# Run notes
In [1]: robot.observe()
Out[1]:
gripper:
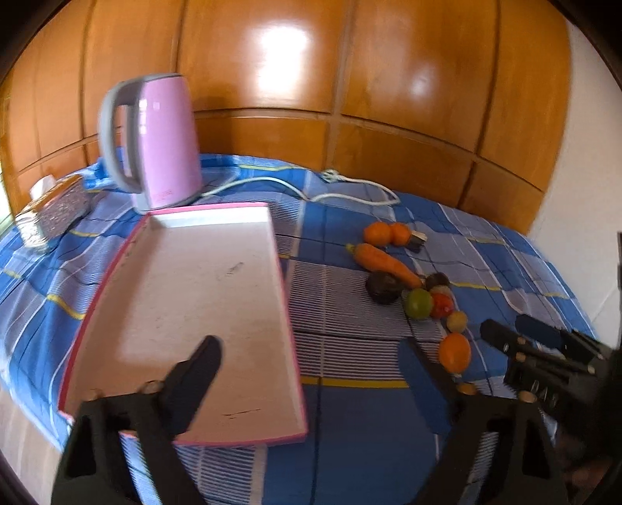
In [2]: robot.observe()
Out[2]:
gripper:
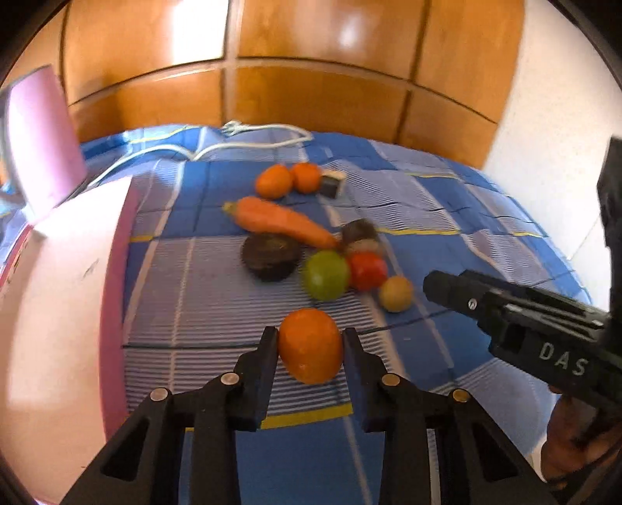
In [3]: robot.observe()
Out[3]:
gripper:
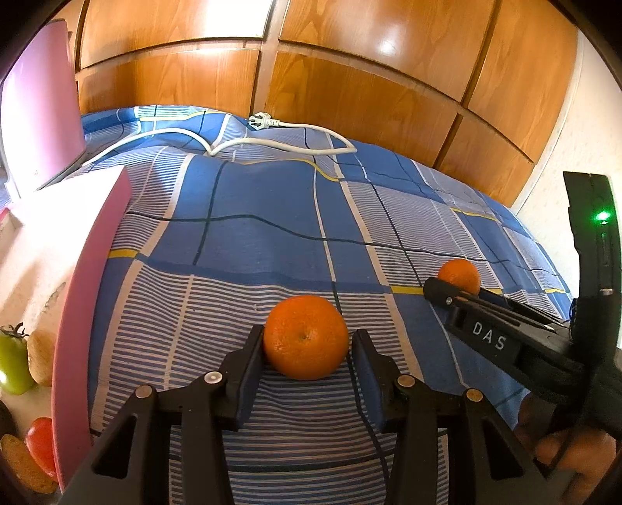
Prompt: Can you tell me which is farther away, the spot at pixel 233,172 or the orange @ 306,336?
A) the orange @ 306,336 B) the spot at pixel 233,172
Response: B

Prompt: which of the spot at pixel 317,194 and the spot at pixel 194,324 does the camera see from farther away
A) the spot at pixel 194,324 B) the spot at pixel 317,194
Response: B

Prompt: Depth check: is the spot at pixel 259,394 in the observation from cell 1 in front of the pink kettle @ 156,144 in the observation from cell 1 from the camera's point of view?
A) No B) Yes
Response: B

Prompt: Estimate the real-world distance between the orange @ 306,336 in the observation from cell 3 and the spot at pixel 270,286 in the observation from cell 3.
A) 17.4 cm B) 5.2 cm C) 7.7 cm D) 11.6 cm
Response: B

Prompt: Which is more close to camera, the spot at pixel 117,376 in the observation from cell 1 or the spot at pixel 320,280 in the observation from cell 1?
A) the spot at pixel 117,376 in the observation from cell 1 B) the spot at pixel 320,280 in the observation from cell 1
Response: A

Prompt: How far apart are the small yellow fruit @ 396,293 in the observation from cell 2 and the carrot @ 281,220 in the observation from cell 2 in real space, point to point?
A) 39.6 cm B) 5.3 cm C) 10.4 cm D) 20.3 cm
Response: C

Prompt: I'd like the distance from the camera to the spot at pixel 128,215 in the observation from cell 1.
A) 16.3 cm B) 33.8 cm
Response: B

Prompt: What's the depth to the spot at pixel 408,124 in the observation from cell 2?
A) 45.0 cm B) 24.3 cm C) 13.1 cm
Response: A

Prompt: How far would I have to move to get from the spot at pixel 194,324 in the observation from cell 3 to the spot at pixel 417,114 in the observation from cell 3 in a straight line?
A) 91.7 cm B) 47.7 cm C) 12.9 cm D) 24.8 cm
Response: B

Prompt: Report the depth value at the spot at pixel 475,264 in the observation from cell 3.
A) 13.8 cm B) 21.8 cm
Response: B

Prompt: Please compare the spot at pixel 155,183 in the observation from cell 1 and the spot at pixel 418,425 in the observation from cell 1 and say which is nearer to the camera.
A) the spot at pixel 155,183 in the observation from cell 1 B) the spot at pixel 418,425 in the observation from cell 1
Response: B

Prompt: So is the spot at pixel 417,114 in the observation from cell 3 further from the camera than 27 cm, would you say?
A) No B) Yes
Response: B

